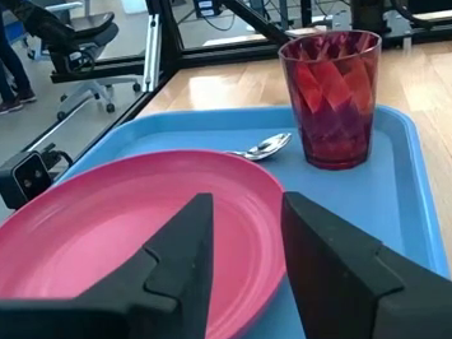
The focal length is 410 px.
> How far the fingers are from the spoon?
~336 millimeters
